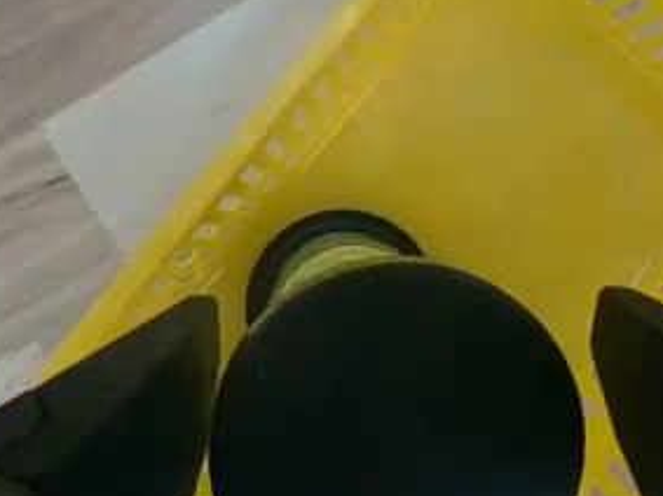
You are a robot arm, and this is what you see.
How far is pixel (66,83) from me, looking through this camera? 0.184 meters
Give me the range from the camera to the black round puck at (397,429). 0.093 meters
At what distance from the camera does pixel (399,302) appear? 0.093 meters
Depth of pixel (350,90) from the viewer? 0.181 meters
